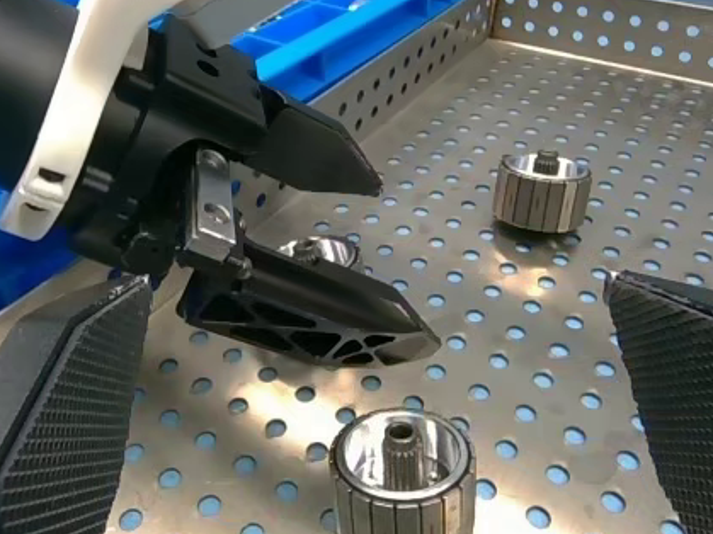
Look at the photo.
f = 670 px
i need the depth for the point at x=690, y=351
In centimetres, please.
Its depth is about 8.7 centimetres.

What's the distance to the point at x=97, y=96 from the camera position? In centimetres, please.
About 14.2 centimetres from the camera.

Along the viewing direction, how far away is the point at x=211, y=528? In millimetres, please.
189 millimetres or so.

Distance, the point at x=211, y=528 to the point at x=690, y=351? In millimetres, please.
That's roughly 144 millimetres.

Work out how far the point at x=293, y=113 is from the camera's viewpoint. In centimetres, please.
Estimated at 21.7 centimetres.

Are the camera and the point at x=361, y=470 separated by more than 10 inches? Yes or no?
no

